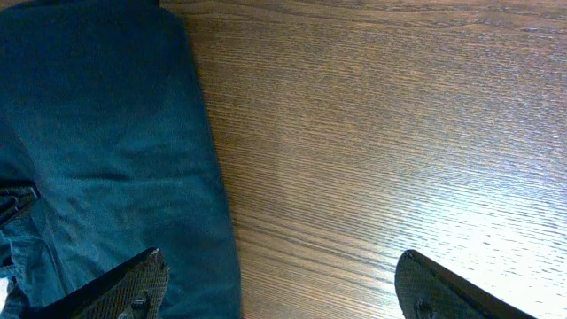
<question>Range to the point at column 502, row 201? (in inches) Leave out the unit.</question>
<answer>6.4</answer>
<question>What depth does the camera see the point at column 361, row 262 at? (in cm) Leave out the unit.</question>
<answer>20.0</answer>
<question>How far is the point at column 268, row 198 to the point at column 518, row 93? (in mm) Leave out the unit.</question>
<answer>157</answer>
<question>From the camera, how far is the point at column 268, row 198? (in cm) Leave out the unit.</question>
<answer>20.7</answer>
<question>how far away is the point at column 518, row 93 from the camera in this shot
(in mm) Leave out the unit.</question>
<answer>147</answer>
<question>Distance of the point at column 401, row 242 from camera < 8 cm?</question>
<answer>No</answer>
